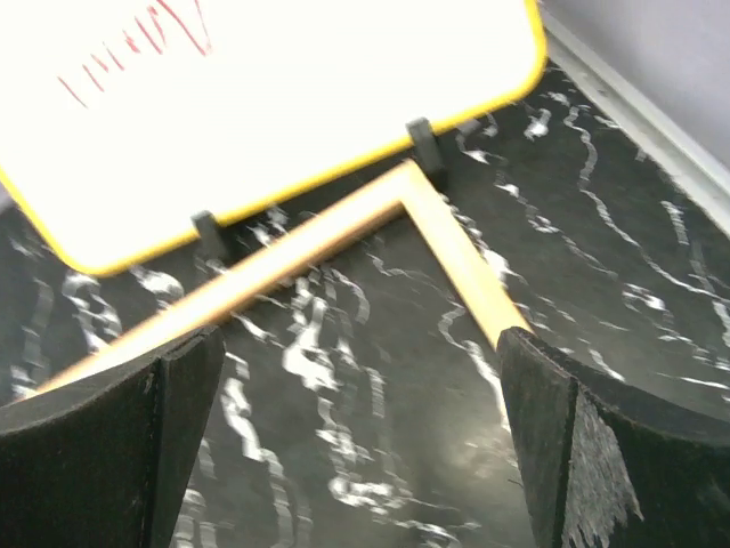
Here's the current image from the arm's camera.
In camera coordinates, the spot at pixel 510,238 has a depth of 29 centimetres.
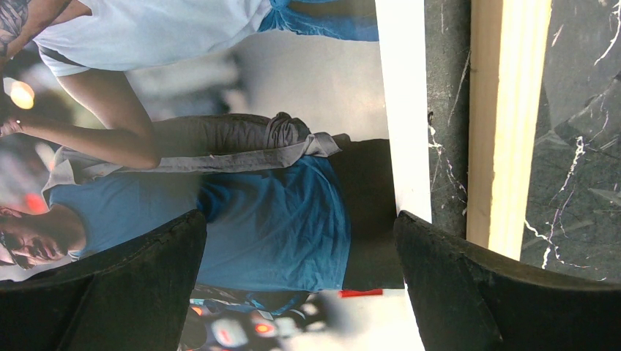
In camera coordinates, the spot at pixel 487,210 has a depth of 14 centimetres.
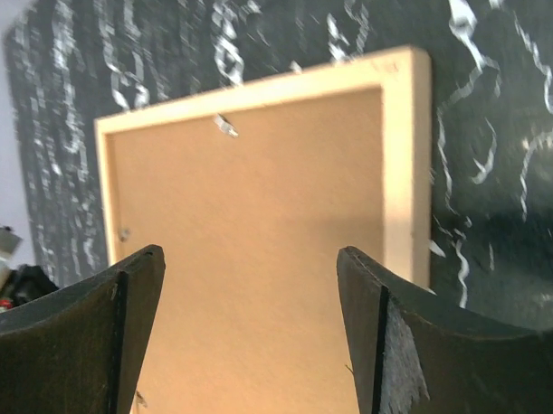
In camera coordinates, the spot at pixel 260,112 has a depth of 26 centimetres.
